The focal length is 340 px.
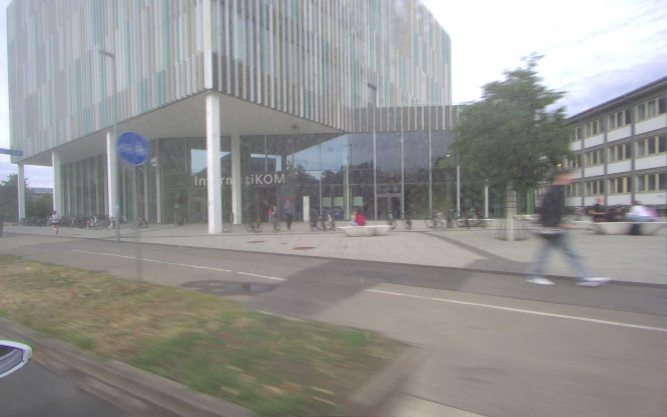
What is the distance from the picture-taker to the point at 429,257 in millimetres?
8960

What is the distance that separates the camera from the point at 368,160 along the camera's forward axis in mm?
31371

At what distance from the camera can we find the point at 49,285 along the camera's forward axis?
6880 mm

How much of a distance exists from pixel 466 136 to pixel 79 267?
1287cm

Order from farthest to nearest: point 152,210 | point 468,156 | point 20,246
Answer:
point 152,210
point 20,246
point 468,156

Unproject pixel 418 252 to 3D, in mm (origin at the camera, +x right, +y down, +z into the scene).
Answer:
(2447, 1051, 9913)

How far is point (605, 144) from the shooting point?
36149 millimetres

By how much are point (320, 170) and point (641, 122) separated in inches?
1190

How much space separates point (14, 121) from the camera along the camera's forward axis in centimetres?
4554

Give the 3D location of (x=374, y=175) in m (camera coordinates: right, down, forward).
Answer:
(3.72, -3.46, 31.04)

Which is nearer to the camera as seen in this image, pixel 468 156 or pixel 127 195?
pixel 468 156

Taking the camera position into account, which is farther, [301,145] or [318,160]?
[301,145]

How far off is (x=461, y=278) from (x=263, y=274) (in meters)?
4.17

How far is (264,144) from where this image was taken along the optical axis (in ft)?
117

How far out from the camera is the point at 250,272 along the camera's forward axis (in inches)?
309

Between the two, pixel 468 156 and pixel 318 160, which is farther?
pixel 318 160

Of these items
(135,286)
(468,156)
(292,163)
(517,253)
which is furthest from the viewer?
(292,163)

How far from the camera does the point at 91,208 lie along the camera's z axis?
42.2 meters

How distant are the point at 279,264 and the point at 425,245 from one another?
16.8 feet

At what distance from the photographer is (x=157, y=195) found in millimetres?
32045

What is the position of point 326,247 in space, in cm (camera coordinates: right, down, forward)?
(-27, 108, 1191)

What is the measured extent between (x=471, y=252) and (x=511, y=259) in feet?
4.64

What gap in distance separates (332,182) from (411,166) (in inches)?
289
